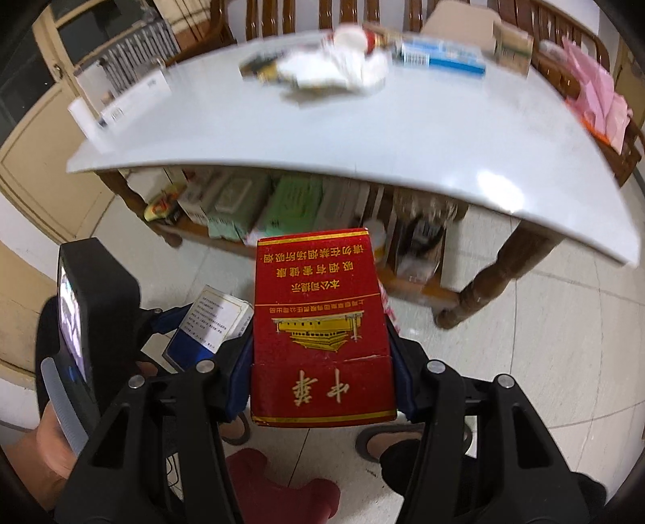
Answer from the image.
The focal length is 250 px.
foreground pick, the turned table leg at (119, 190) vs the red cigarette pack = red cigarette pack
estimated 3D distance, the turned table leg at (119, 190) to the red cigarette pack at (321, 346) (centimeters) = 75.1
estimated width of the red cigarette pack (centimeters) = 5.3
